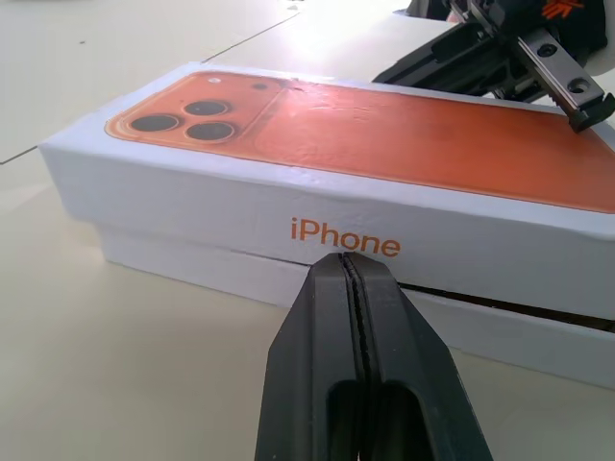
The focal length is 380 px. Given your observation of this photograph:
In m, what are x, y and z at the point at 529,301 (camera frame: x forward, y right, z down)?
(0.095, 0.056, 0.017)

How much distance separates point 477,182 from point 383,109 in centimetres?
5.4

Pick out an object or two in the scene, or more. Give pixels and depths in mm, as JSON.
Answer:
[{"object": "white box", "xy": [259, 274], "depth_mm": 117}, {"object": "lid", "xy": [240, 197], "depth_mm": 98}]

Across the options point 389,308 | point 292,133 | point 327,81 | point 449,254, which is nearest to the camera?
point 389,308

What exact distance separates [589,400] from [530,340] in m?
0.028

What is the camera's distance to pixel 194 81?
15.4 cm

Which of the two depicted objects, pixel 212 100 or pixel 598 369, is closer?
pixel 598 369

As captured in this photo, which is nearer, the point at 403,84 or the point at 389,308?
the point at 389,308

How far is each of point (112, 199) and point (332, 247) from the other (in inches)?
2.60

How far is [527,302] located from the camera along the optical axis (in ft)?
0.312

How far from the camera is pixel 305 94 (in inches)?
5.70

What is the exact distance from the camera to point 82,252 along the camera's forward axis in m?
0.150

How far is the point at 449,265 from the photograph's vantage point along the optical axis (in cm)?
9.4

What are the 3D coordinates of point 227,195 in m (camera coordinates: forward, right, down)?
(0.098, -0.021, -0.010)

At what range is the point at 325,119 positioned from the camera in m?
0.125

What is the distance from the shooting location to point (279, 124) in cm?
12.0

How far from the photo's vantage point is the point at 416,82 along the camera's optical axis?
6.19 inches

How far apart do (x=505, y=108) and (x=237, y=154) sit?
0.330 feet
